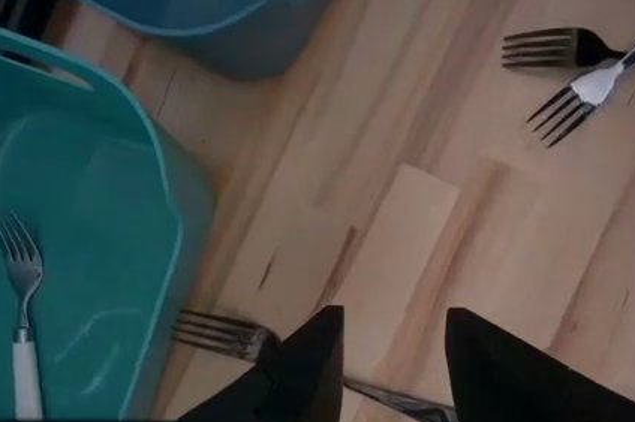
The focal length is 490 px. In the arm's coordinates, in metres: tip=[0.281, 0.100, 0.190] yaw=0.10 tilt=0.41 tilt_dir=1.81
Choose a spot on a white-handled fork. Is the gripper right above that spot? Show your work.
White-handled fork: pixel (21, 313)
Where the gripper would land: (395, 298)
Gap right in the image ~ -0.242 m
Gap up in the image ~ -0.011 m
Image right, in the arm's axes = (cos(yaw), sin(yaw)) = (cos(0.10), sin(0.10)) = (0.995, 0.100)
Image up, in the arm's axes = (-sin(yaw), cos(yaw)) = (-0.100, 0.995)
Move = gap right * image right + gap up * image up = -0.242 * (0.995, 0.100) + (-0.011) * (-0.100, 0.995) = (-0.240, -0.035) m
Goal = tip + move = (0.281, 0.100) + (-0.240, -0.035) = (0.041, 0.065) m
Distance to move = sqrt((-0.240)**2 + (-0.035)**2) = 0.243 m
Lined up (within 0.02 m)? 0.243 >= 0.02, so no
